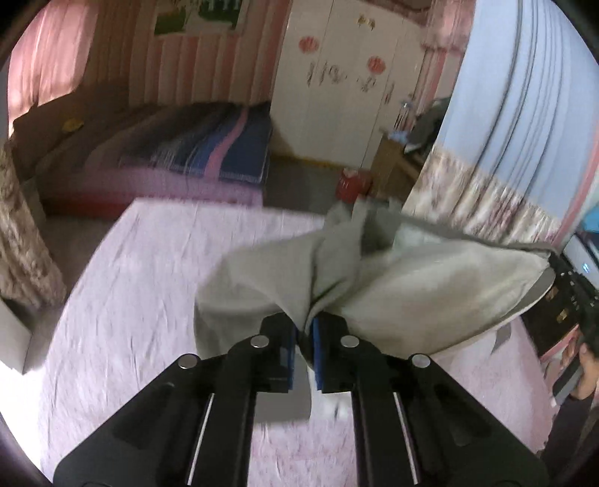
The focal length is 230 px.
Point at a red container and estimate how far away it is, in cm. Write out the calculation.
Location: (354, 183)
Edge pixels: (338, 181), (368, 190)
Size in pixels = √((368 - 338)² + (190 - 181)²) = 31 px
Actual size ≈ 29.8 cm
Depth = focal length · actual size / size in pixels = 230 · 29.8 / 31 = 221.1 cm
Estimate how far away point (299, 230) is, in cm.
49.7
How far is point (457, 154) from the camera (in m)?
0.479
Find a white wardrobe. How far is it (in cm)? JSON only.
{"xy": [350, 63], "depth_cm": 190.6}
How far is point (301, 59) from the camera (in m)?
1.869
